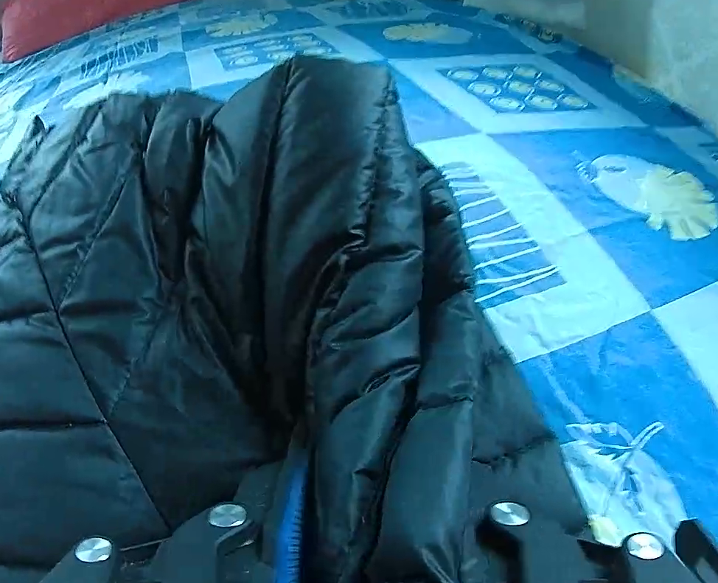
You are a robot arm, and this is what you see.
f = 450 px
Find the distance between the surface at (688, 332) and the surface at (607, 286). A rough figure will do. Reply in plain English. Just about 6 centimetres.
Give me the depth of the surface at (495, 39). A rough figure will do. Reply in plain English. Somewhere near 61 centimetres.
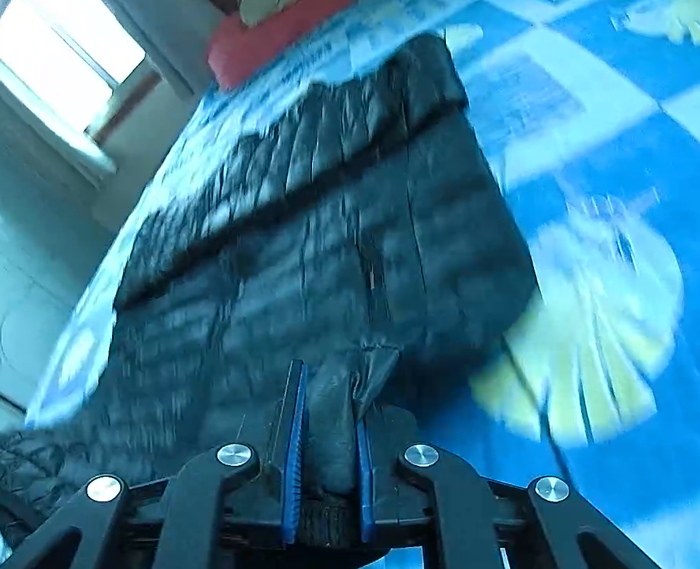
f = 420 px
Find the distance between the surface at (3, 245) and the surface at (663, 347). A rough figure will do. Reply in plain English. Just about 270 centimetres.
Give me the depth of the surface at (171, 293). A rough figure will do. Reply in plain English. Somewhere near 48 centimetres.
